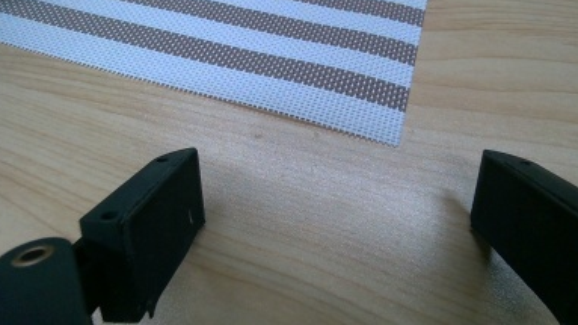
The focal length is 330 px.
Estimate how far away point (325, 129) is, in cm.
11.5
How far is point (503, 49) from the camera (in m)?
0.134
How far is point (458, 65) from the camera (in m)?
0.130
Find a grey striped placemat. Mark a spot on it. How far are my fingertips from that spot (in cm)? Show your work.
Where the fingertips would meet: pixel (334, 162), depth ≈ 11.2 cm
Grey striped placemat: pixel (284, 38), depth ≈ 13.6 cm
Forward = object depth − fingertip depth = 13.6 − 11.2 = 2.4 cm
Right of the fingertips ≈ -1.9 cm
Down from the fingertips ≈ -5.0 cm
Distance = √(forward² + right² + down²) = √(2.4² + (-1.9)² + (-5.0)²) = 5.9 cm
